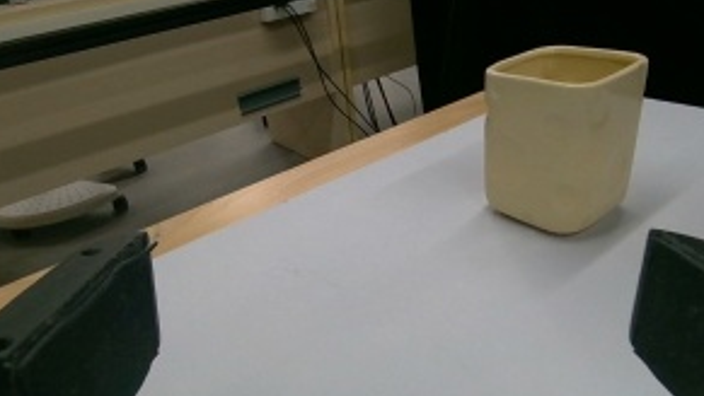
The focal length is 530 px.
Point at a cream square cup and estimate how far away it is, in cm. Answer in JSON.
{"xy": [564, 90], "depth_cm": 30.9}
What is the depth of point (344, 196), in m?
0.46
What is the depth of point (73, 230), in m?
1.74
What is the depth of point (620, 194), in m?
0.37
